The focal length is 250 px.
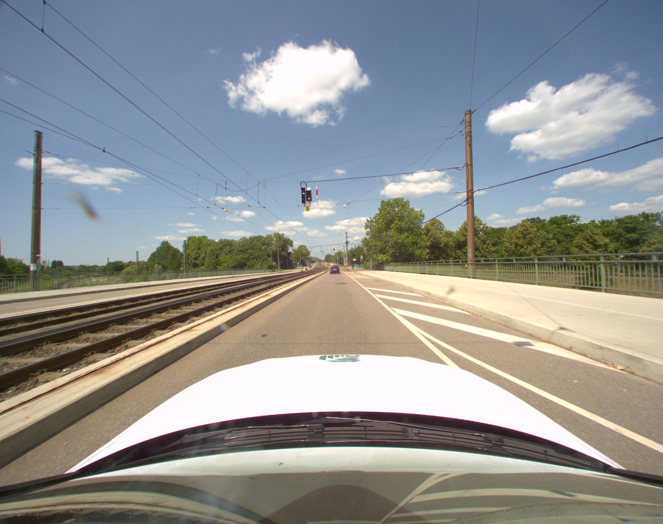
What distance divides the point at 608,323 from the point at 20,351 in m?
10.6

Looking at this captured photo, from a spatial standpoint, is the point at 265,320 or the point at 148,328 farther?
the point at 265,320

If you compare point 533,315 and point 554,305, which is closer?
point 533,315

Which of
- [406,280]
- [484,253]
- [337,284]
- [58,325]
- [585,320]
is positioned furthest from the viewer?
[484,253]

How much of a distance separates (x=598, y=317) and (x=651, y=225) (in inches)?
2981

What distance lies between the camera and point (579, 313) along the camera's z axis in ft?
17.8

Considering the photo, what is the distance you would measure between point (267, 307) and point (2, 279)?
65.1 feet

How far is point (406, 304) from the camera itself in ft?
28.9

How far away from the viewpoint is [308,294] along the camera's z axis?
12.1m

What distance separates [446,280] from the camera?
15.0m

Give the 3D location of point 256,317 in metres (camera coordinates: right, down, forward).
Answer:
(-2.29, 1.60, 7.09)

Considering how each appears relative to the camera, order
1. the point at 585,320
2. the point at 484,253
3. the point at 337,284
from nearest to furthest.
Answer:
the point at 585,320 → the point at 337,284 → the point at 484,253

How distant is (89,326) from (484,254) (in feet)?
188

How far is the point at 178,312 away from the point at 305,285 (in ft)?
33.4

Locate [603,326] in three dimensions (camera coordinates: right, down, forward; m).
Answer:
(4.85, 1.18, 4.50)

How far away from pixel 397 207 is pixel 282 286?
3792cm

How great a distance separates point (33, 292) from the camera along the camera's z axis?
1709 cm

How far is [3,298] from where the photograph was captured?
13.3 metres

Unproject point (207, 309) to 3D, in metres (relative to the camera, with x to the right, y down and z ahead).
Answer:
(-3.94, 1.47, 7.57)

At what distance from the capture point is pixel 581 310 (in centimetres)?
577

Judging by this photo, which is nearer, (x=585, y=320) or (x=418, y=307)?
(x=585, y=320)

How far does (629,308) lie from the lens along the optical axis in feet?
18.4

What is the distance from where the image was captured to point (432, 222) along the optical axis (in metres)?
59.1
